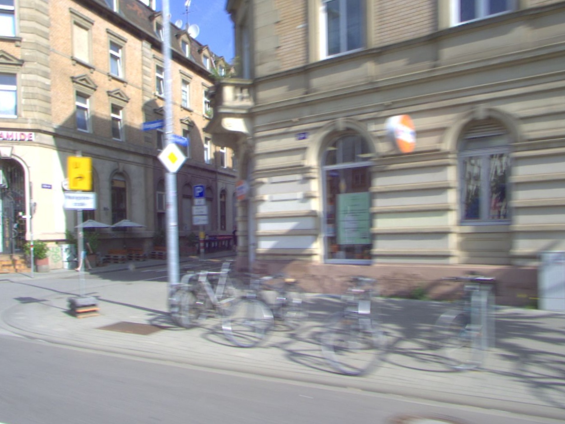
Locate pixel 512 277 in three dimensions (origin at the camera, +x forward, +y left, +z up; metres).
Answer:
(8.43, -4.32, -1.19)

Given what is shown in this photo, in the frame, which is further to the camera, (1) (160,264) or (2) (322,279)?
(1) (160,264)

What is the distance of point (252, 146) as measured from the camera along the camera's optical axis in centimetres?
1193

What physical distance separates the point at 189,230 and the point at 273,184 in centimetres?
2116

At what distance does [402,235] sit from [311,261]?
227cm

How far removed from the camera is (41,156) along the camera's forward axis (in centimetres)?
2021

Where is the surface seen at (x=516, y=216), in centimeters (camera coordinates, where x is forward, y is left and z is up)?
(869, -448, -10)

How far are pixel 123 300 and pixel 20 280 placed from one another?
8.34m

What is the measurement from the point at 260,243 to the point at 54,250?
13498 mm

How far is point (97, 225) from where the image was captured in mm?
21705

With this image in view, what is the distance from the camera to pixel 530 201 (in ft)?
27.4

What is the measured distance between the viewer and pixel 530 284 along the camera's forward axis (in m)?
8.27

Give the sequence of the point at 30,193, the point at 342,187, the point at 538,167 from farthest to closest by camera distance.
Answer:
the point at 30,193
the point at 342,187
the point at 538,167

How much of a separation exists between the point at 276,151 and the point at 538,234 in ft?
19.7

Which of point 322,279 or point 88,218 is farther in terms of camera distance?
point 88,218

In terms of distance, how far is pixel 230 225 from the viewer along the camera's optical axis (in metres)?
37.0

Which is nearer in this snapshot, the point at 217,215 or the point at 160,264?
the point at 160,264

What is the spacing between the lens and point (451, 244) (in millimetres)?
9141

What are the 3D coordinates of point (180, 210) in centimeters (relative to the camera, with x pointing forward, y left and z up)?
(3036, 705, 10)

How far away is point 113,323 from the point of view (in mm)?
7586

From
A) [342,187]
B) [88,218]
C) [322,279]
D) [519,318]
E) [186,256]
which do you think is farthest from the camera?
[186,256]

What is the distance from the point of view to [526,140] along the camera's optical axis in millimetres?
8460

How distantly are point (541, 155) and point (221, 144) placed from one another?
8.45m
